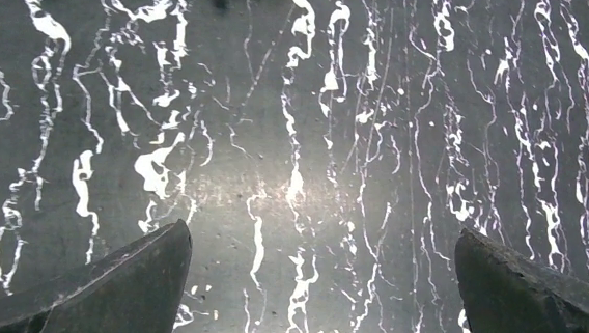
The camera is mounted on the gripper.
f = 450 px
Q: In this picture, how far from the camera is the surface at <171, 166>? Roughly is fine.
A: Its depth is about 39 cm.
Q: Which sits closer to the camera, the surface at <557, 144> or the surface at <307, 59>, in this frame?
A: The surface at <307, 59>, I think.
Q: Let me know how far beyond the surface at <18, 39> the surface at <533, 212> sits along the viewing direction. Roughly is fine.
A: I'd say 14 cm.
Q: Work out how far the surface at <46, 113> is from the camera's viewpoint. Roughly is fine.
A: I'd estimate 37 cm.
Q: Range to the surface at <197, 198>? Roughly is fine.
A: Somewhere near 39 cm.
Q: Let me check the distance from the surface at <533, 212> to the surface at <307, 59>. Roughly is fine.
A: That's roughly 32 cm.
Q: Tell me how far it is between the surface at <46, 113> and the surface at <18, 39>. Roughly is fine.
A: About 6 cm apart.
